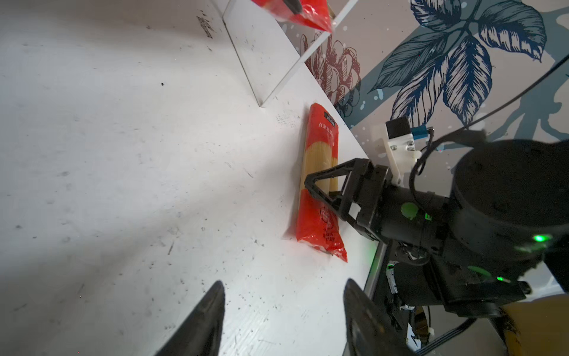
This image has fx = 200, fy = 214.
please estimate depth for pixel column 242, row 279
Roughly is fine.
20 centimeters
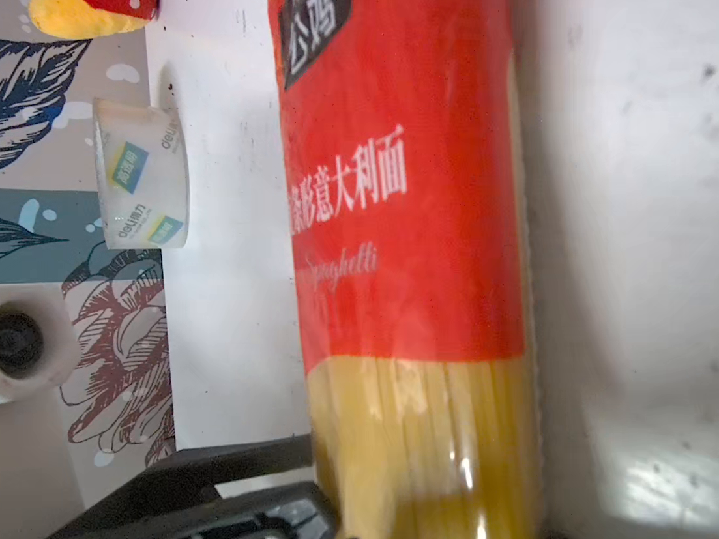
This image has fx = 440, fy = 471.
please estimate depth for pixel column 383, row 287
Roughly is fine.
9 centimeters
